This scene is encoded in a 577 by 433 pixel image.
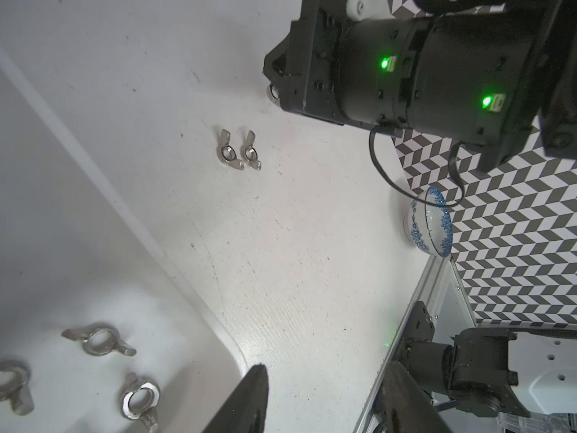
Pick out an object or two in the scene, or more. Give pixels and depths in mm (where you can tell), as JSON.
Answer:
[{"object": "box", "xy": [60, 244], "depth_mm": 142}, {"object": "blue-patterned bowl", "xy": [429, 225]}]

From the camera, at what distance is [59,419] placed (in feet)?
0.431

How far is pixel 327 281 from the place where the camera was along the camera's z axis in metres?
0.272

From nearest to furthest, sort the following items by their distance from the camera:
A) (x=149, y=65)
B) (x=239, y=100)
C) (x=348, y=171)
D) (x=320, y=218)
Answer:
(x=149, y=65) → (x=239, y=100) → (x=320, y=218) → (x=348, y=171)

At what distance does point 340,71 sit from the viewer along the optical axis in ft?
0.513

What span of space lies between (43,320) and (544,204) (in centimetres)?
60.3

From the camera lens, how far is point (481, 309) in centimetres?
52.4

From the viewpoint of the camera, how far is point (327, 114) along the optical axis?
170 mm

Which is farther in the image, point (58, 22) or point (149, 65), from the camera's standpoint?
point (149, 65)

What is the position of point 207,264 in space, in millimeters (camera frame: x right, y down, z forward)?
(-62, 35, 192)

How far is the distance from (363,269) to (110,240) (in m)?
0.269

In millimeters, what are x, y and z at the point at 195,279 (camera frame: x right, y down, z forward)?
(-68, 44, 184)

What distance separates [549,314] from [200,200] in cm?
66.8

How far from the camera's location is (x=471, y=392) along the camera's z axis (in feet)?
0.763

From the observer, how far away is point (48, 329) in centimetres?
13.5

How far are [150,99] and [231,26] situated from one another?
0.361ft

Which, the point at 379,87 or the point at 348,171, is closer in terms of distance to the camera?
the point at 379,87

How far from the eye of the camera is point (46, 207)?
141 mm
